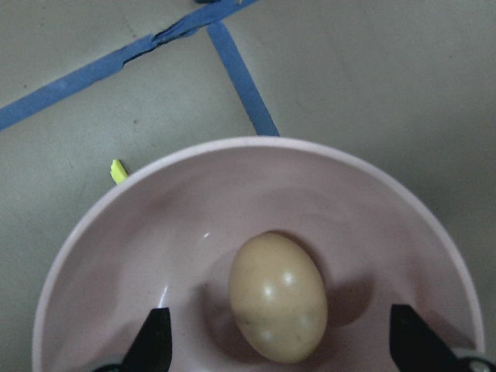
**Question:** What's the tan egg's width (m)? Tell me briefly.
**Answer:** In reality, the tan egg is 0.054 meters wide.

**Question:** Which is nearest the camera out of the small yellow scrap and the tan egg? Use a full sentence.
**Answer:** Looking at the small yellow scrap and the tan egg, what sits nearer the lens is the tan egg.

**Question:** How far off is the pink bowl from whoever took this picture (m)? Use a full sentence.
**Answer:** In this image, the depth of the pink bowl is roughly 0.155 meters.

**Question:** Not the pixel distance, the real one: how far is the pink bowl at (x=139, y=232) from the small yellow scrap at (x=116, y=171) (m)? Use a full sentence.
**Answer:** In the real scene, the pink bowl and the small yellow scrap are separated by 0.044 meters, point to point.

